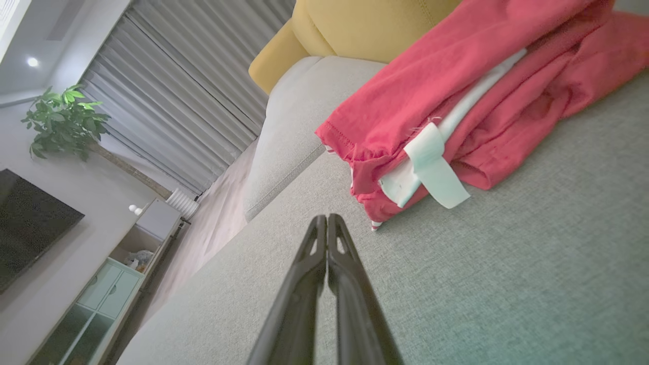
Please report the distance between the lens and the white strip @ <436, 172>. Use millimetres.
167 millimetres.
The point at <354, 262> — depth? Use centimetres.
7.7 centimetres.
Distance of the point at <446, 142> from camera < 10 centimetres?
No.
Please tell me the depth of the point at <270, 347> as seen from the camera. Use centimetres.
5.5 centimetres.
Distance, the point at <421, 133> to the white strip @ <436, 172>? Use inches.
1.1 inches.
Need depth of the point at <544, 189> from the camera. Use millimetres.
138 millimetres.
